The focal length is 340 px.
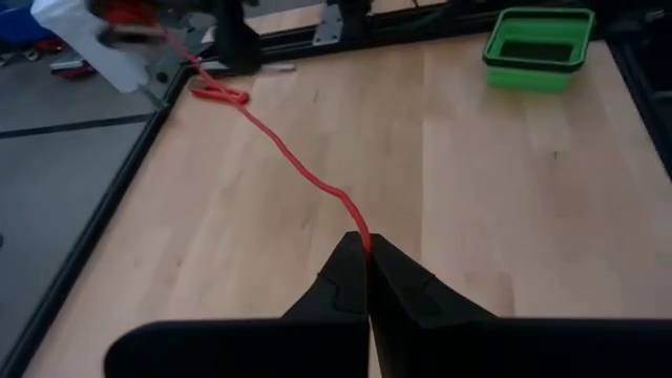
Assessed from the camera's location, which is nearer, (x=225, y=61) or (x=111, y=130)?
(x=225, y=61)

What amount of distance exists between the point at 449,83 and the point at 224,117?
1.240 feet

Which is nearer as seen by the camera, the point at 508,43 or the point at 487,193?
the point at 487,193

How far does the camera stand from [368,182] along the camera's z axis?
439mm

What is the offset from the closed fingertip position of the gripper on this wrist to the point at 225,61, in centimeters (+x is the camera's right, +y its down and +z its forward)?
(-11.6, -14.1, 20.7)

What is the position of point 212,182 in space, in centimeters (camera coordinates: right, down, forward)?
(-19.0, -1.5, 51.4)

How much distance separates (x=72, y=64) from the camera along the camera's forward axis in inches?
101.84

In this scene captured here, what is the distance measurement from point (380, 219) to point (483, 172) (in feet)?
0.441

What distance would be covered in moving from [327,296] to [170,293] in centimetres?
42.7

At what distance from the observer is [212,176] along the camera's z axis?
20.46 inches

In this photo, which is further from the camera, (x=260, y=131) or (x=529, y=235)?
(x=260, y=131)

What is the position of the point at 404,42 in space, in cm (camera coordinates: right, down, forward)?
(11.3, -25.4, 57.6)

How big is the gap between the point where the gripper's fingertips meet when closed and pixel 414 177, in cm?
32.7

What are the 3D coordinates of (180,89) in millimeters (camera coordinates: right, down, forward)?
(-317, -205, 677)

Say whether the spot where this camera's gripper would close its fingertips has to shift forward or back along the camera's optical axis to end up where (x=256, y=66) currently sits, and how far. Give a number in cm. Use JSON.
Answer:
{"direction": "forward", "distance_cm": 23.6}

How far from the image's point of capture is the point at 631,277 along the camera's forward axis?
0.305 m

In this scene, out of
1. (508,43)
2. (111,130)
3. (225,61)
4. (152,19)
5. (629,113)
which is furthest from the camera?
(111,130)

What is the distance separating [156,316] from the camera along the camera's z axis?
1.346 ft

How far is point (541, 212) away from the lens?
0.359m

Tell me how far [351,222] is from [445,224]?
0.109m

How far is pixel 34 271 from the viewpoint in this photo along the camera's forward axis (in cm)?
163.1

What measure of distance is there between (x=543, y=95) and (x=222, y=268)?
1.546ft

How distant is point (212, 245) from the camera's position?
0.448 meters

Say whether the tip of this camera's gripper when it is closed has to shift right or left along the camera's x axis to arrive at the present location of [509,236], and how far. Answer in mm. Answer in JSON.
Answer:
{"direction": "right", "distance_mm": 169}

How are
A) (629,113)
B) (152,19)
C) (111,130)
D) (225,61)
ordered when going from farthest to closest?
(111,130), (629,113), (152,19), (225,61)

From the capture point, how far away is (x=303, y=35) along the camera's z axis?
2.125ft

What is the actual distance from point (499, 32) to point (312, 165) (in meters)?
0.323
